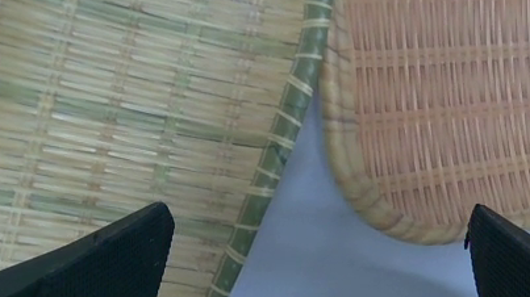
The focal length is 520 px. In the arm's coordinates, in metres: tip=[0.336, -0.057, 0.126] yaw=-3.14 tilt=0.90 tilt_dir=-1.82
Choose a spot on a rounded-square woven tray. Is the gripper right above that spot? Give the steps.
Rounded-square woven tray: pixel (488, 72)
Going straight down, the gripper lands at: (269, 190)
Offset right in the picture: about 0.121 m
Offset up in the picture: about 0.060 m
Picture right, in the arm's axes = (cos(yaw), sin(yaw)) = (cos(-3.14), sin(-3.14)) = (-1.000, -0.002)
Picture up, in the arm's axes = (-sin(yaw), cos(yaw)) = (0.002, -1.000)
Move = offset right * picture right + offset up * picture up = 0.121 * (-1.000, -0.002) + 0.060 * (0.002, -1.000) = (-0.121, -0.060) m
New position = tip + move = (0.336, -0.057) + (-0.121, -0.060) = (0.215, -0.117) m
Distance to move = sqrt((-0.121)^2 + (-0.060)^2) = 0.135 m
Lined up (within 0.02 m)? 0.135 >= 0.02, so no
